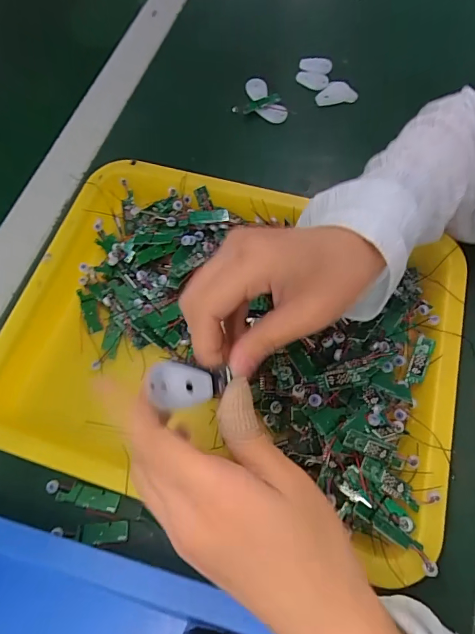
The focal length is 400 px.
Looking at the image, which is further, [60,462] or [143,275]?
[143,275]

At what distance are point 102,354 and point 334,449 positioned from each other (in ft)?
0.624

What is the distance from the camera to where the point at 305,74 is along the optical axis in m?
0.449

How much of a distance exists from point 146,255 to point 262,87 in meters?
0.248

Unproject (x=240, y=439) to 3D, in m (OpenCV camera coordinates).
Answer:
(0.001, 0.055, 0.182)

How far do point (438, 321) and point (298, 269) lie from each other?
0.554ft

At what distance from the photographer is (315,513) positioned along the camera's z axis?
17.1cm

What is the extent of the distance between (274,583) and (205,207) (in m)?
0.286

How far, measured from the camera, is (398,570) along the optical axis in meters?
0.243

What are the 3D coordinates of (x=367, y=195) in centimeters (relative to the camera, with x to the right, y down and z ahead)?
(7.6, -7.1, 23.4)

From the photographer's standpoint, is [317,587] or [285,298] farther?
[285,298]

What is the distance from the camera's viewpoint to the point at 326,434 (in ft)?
0.860

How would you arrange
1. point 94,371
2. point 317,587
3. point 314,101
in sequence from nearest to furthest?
1. point 317,587
2. point 94,371
3. point 314,101

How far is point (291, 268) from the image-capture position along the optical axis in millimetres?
188

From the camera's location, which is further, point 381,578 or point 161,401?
point 381,578

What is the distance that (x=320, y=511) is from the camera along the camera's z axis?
17.4 cm

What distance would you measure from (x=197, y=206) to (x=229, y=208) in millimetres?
29

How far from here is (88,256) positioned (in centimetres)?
35.2

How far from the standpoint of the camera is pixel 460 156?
0.906ft

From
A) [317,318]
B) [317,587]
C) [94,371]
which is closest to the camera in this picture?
[317,587]

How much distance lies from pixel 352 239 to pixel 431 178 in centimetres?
9.2

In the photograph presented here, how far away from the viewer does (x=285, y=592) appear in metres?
0.166

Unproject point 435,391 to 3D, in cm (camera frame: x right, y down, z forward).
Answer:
(13.8, 5.2, 28.3)
